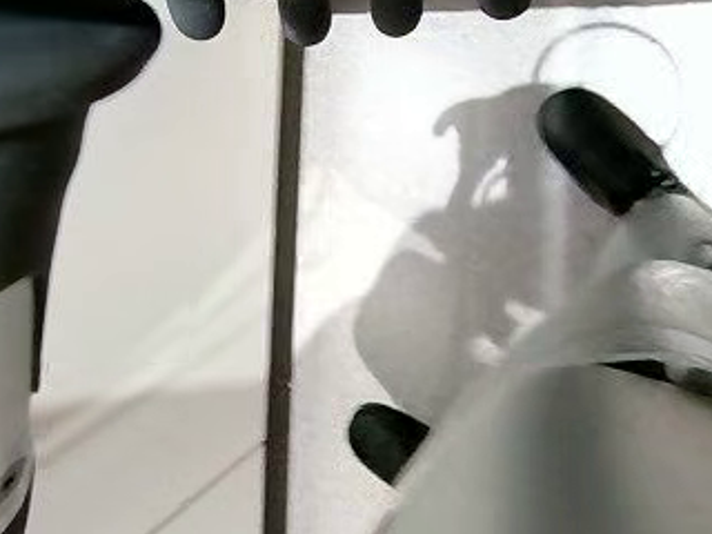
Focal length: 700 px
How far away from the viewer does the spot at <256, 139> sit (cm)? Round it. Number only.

64

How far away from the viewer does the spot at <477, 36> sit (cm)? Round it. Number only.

62

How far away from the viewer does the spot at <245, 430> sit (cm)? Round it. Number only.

70

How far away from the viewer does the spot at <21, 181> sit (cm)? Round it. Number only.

6

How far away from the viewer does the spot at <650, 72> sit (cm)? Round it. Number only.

59

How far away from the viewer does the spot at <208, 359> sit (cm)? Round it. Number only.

62

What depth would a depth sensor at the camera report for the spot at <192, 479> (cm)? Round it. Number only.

63

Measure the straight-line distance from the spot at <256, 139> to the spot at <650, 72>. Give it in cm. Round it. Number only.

34

